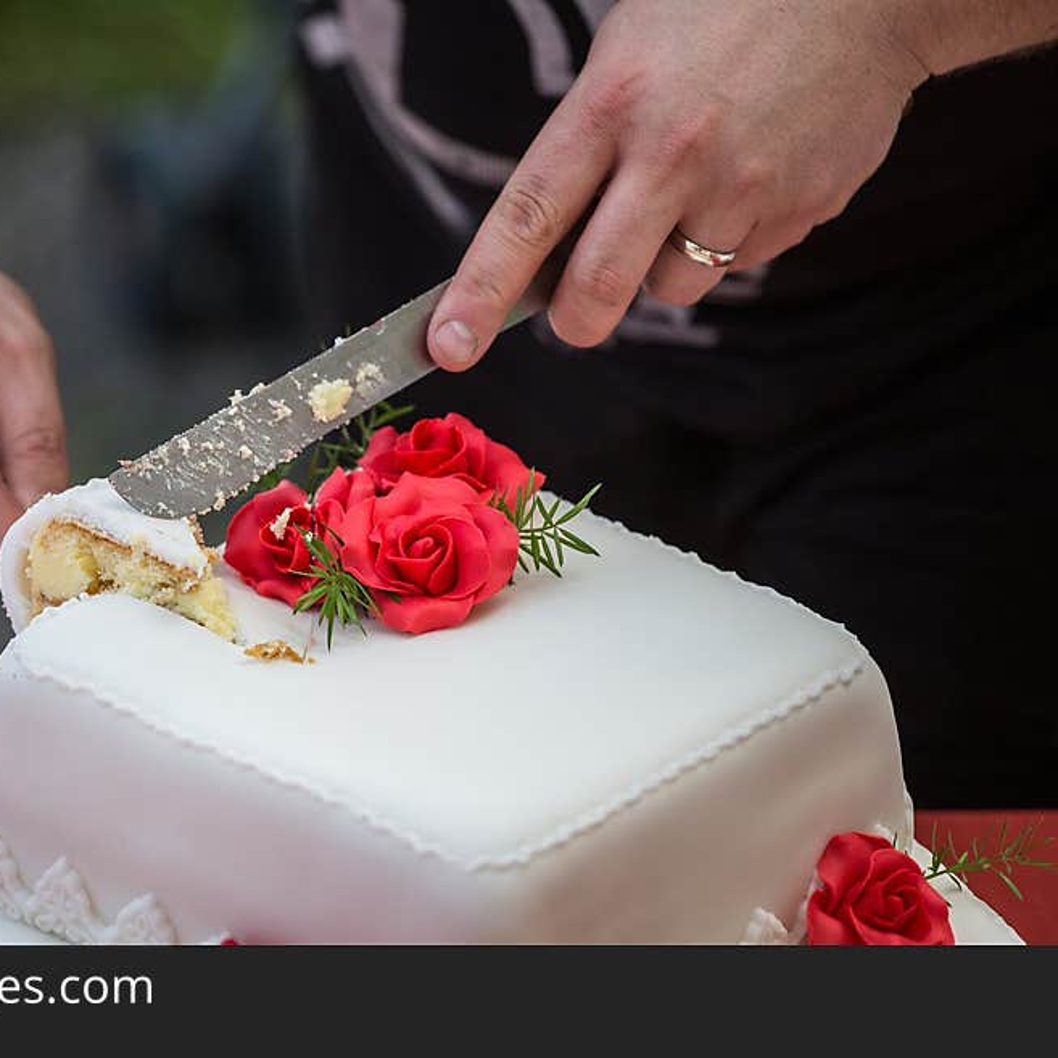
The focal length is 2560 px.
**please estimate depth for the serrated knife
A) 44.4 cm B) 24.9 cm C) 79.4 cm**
C

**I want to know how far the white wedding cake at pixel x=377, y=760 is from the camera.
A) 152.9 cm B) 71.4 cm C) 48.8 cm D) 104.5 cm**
B

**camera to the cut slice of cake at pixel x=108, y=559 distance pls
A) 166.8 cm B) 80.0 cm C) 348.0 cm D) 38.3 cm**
B

